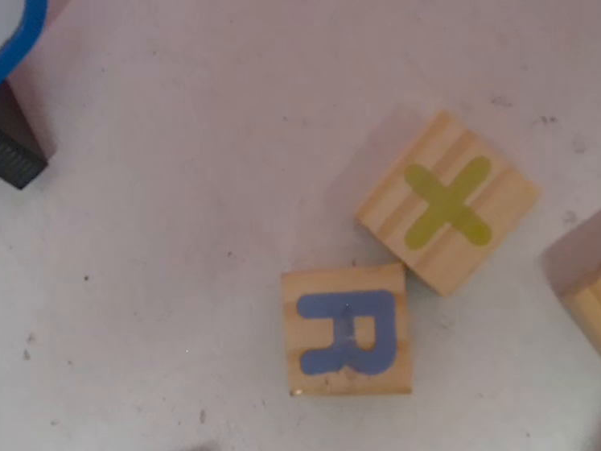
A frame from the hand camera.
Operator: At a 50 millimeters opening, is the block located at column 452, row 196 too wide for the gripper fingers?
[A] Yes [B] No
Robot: [B]
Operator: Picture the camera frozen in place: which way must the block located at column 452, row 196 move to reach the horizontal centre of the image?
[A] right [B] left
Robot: [B]
